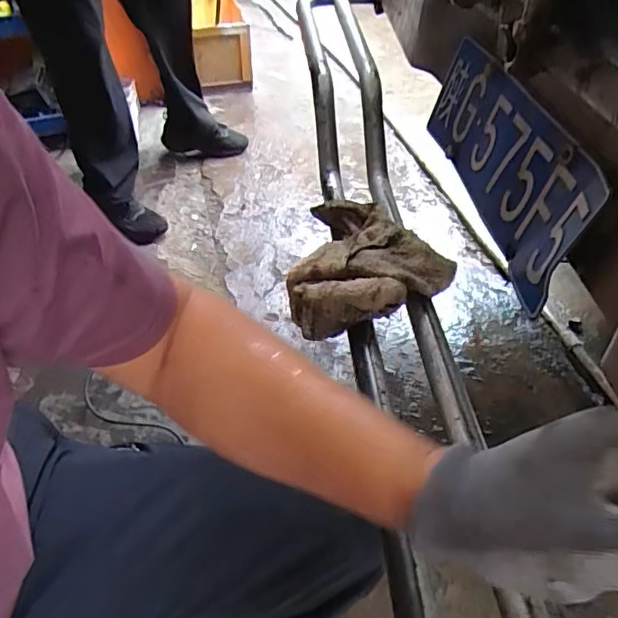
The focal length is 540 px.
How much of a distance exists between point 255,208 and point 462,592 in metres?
1.146

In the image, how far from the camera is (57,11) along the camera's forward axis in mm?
1201

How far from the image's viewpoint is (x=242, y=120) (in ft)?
6.892

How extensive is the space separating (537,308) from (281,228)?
1.052 meters

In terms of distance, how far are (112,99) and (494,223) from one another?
107.0cm

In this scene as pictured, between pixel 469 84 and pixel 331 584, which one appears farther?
pixel 469 84

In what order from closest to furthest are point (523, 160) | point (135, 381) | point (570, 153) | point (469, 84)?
1. point (135, 381)
2. point (570, 153)
3. point (523, 160)
4. point (469, 84)

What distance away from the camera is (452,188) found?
200.2cm

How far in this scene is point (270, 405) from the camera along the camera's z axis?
32.8 cm

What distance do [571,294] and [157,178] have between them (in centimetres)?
129.1

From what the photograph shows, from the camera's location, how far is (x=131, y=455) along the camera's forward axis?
1.784ft

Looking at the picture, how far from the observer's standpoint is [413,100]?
2.527 meters

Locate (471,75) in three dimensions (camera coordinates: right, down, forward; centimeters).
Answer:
(21.7, -31.3, 72.2)

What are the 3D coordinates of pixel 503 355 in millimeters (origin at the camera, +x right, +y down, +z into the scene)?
(409, 97, 1137)

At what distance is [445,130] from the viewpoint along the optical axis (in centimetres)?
77.2

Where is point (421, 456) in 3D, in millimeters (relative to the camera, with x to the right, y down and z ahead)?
(58, 76, 279)

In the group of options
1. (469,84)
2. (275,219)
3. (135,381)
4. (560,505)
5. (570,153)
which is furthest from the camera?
(275,219)

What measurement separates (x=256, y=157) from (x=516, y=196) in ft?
4.448

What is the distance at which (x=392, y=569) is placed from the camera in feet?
1.334

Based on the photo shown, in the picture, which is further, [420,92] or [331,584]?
[420,92]

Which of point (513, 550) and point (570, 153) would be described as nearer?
point (513, 550)

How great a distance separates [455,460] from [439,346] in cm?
31.9

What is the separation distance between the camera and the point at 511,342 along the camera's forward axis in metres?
1.159
